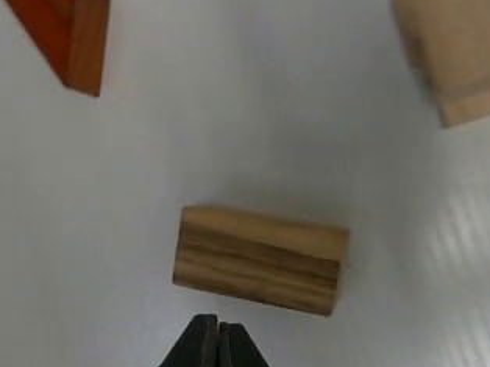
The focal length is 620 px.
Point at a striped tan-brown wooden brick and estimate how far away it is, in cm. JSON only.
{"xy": [259, 258], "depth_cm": 21.7}
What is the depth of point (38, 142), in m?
0.268
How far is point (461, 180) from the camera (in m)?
0.224
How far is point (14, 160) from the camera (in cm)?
27.2
